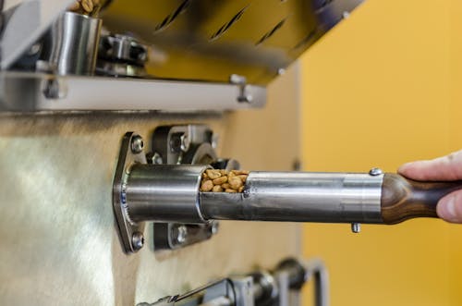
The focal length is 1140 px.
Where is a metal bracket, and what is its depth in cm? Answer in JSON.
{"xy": [182, 153], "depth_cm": 80.3}
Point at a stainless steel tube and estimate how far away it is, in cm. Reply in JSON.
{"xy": [299, 198], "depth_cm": 69.3}
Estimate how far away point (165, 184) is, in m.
0.730
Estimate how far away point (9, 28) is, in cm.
62.6
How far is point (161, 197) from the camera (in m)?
0.730
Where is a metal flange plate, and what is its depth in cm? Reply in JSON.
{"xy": [119, 193], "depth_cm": 73.5}
